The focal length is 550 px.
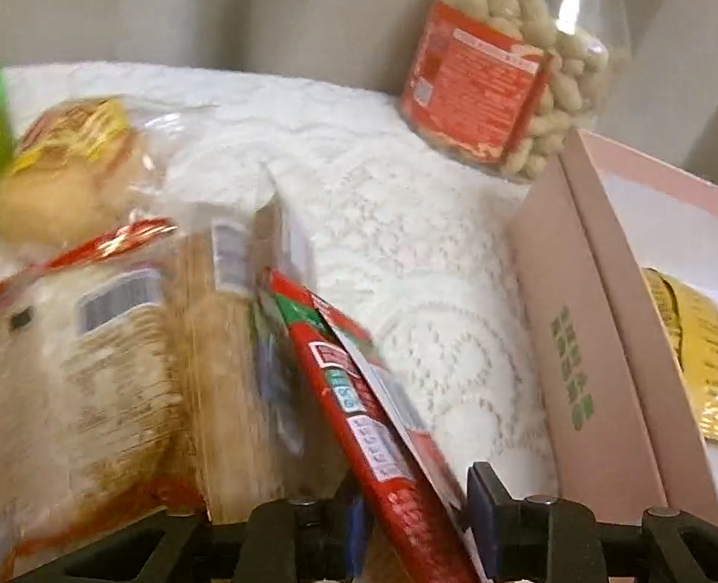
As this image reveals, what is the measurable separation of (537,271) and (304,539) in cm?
17.4

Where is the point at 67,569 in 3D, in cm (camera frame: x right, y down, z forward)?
(-4.6, 4.1, 7.0)

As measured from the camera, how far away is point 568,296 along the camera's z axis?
0.202 meters

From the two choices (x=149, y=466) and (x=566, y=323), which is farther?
(x=566, y=323)

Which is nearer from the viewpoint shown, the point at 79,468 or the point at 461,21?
the point at 79,468

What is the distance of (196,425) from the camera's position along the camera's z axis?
0.133 metres

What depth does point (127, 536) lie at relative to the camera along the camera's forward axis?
0.263 feet

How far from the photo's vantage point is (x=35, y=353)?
0.136 m

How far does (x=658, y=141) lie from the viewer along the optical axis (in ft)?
1.260

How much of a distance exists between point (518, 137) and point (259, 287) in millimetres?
182

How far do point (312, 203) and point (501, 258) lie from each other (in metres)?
0.090

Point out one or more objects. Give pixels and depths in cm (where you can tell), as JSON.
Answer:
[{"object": "bread roll", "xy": [68, 171], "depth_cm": 17.5}, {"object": "long red packet", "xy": [388, 438], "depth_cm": 13.3}, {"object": "peanut jar", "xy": [522, 52], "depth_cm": 25.5}, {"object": "pink box", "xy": [596, 371], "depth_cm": 17.4}, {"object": "white lace cloth", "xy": [440, 312]}]

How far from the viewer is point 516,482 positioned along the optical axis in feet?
0.593

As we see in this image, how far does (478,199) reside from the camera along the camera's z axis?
28.3 cm

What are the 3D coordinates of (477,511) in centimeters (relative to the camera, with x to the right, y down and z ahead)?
(2.5, 4.7, 11.3)

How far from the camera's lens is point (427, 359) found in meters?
0.207

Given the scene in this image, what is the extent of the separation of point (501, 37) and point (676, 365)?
0.622ft

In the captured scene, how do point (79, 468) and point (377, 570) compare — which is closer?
point (79, 468)
